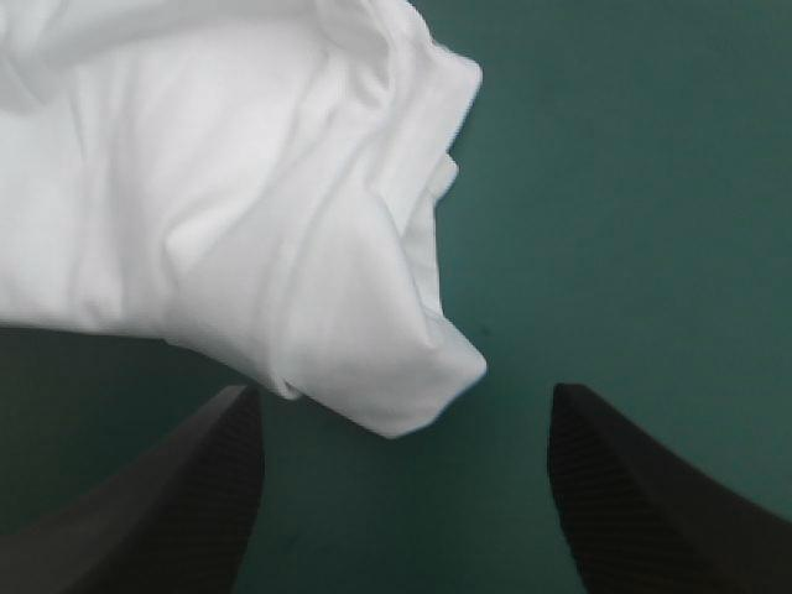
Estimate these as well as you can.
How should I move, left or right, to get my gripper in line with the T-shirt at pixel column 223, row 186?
Left.
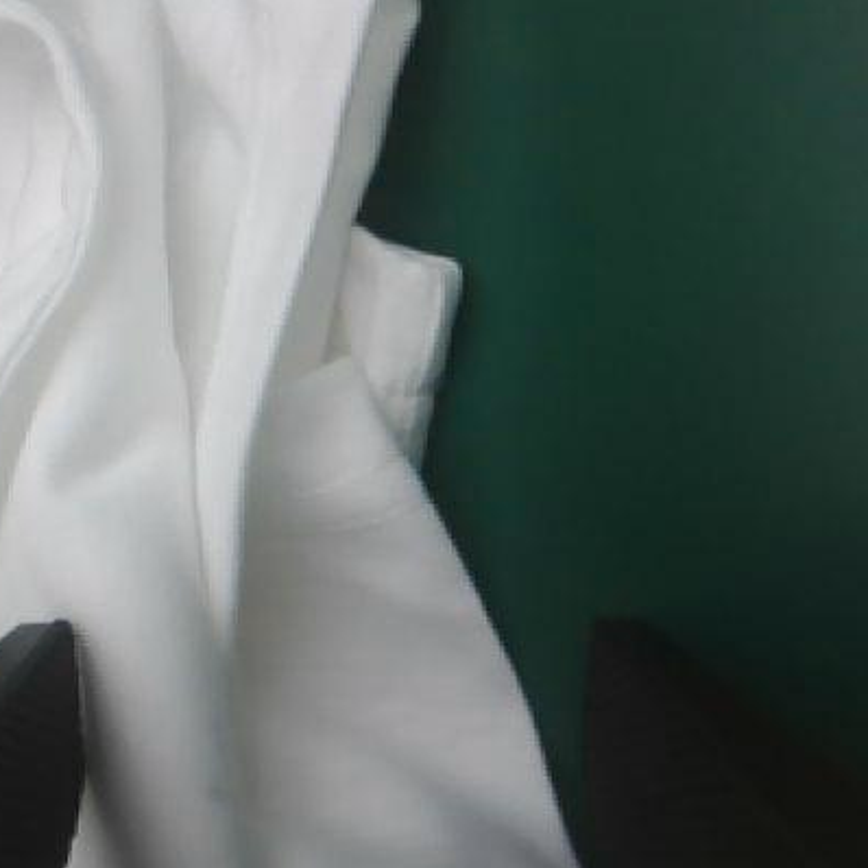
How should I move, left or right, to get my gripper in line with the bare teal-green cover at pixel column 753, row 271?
Right.
